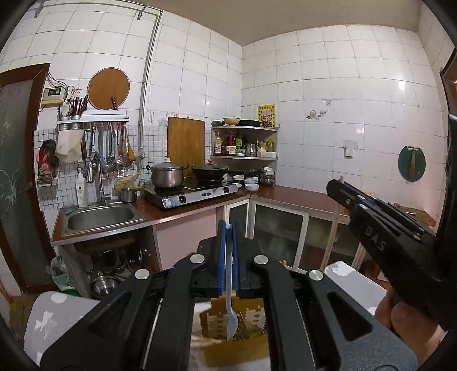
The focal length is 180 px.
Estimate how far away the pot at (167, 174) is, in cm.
123.4
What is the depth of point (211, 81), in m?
1.773
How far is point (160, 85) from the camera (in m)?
1.351
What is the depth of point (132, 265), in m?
1.152
